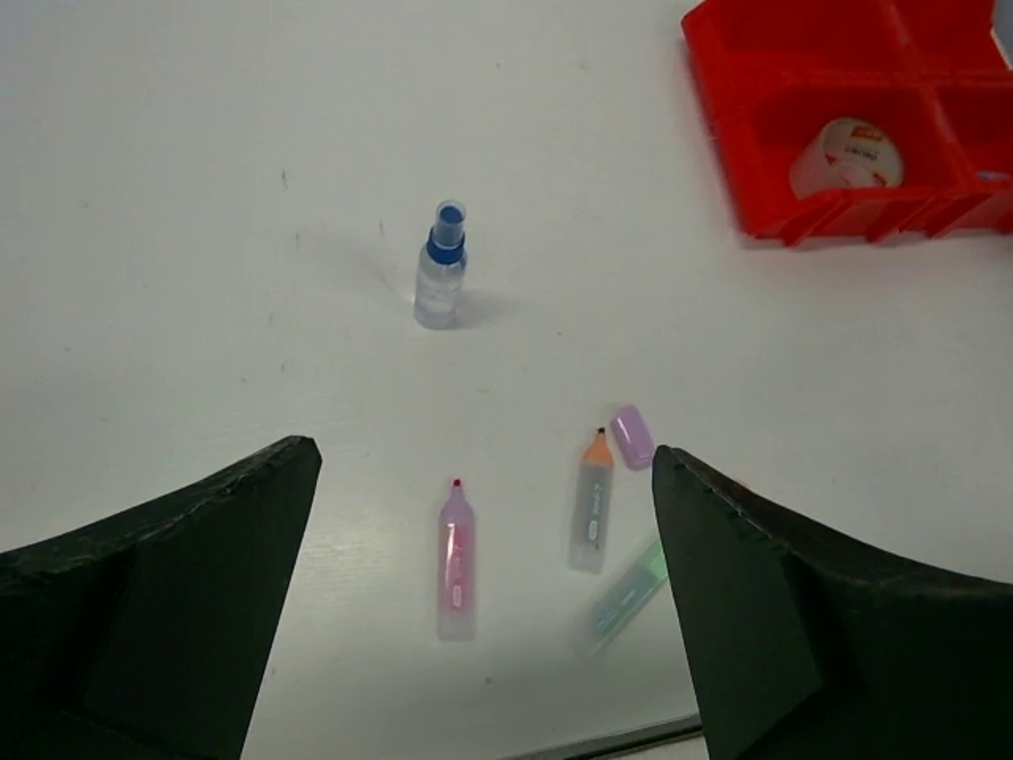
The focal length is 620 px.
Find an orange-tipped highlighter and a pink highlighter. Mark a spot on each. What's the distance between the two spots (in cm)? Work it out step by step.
Orange-tipped highlighter: pixel (595, 463), depth ≈ 44.3 cm
Pink highlighter: pixel (455, 605), depth ≈ 40.2 cm
Gap in the image plane ≈ 13.0 cm
Depth gap = 44.3 - 40.2 = 4.1 cm
Straight-line distance = √(gap in the image plane² + depth gap²) = √(13.0² + 4.1²) = 13.6 cm
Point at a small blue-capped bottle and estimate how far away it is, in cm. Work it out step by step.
Location: (445, 257)
Edges: (420, 261), (464, 268)
Size in pixels = √((464 - 420)² + (268 - 261)²) = 45 px
Actual size ≈ 2.8 cm
Depth = focal length × actual size / size in pixels = 620 × 2.8 / 45 = 38.6 cm
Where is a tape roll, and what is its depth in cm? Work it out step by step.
Location: (852, 154)
Edges: (795, 162), (896, 149)
Size in pixels = √((896 - 795)² + (162 - 149)²) = 102 px
Actual size ≈ 9.3 cm
Depth = focal length × actual size / size in pixels = 620 × 9.3 / 102 = 56.5 cm
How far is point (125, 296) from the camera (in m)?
0.433
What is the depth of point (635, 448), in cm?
44.9
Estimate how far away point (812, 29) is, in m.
0.608
